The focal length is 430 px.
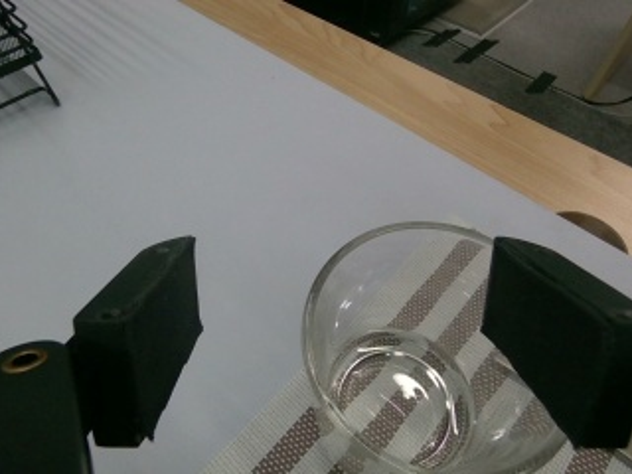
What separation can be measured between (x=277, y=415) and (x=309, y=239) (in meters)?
0.093

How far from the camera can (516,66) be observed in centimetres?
146.2

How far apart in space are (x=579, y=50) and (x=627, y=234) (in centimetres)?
157.8

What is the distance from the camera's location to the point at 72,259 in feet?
0.750

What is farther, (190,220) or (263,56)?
(263,56)

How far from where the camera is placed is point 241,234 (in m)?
0.239

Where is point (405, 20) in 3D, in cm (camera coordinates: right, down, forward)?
(32.0, -77.2, 153.0)

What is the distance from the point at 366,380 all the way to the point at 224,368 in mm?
65

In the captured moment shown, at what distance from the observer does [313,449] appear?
17.6 cm

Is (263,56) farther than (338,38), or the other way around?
(338,38)

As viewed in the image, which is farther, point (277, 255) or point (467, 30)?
point (467, 30)

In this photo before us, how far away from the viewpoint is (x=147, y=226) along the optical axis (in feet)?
0.792

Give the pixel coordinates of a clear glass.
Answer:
[392,346]

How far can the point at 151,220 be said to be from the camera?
24.4 centimetres

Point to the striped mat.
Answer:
(443,287)

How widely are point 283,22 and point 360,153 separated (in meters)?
0.205

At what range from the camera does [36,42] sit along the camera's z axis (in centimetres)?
35.1

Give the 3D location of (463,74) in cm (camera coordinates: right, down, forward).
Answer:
(49.0, -54.4, 143.8)

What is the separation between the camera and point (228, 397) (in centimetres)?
18.8
